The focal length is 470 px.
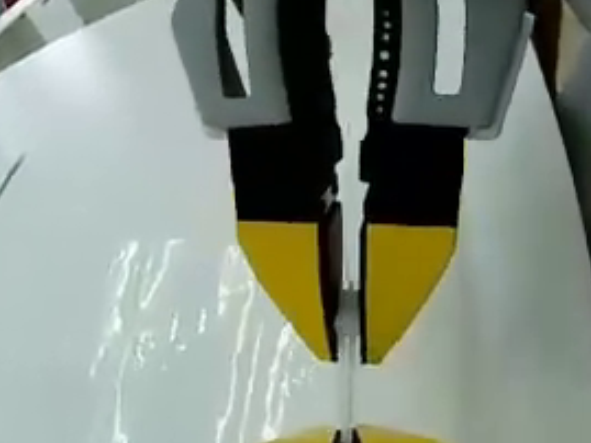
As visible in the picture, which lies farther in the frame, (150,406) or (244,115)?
(150,406)

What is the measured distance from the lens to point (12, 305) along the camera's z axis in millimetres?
336

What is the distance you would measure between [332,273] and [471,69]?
0.221 ft

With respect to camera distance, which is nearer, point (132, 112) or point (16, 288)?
point (16, 288)

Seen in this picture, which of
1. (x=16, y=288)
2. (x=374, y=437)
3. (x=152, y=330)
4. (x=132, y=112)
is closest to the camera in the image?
(x=374, y=437)

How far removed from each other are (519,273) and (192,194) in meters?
0.23

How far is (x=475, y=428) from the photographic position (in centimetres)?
16.4

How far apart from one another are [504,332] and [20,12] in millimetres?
3396

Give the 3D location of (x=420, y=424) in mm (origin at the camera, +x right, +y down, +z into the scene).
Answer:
(51, 85, 175)

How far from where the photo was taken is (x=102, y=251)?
33.2cm

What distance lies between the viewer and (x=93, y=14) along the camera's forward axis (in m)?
3.73

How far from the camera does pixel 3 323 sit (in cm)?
32.6

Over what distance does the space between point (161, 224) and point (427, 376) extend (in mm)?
214

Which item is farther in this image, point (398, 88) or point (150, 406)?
point (150, 406)

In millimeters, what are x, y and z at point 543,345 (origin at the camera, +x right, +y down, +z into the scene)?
(106, 55, 174)

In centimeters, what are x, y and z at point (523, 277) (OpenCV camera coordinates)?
(10.7, 2.7, 19.7)

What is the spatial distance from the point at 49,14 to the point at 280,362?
343.4 cm

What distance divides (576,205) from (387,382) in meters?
0.13

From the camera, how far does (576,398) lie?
0.503ft

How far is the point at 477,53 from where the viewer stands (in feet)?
0.30

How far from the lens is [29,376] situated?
10.91 inches

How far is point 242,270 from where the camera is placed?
0.874 feet

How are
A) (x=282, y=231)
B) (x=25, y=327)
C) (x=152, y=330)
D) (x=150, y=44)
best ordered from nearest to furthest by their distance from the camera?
(x=282, y=231), (x=152, y=330), (x=25, y=327), (x=150, y=44)
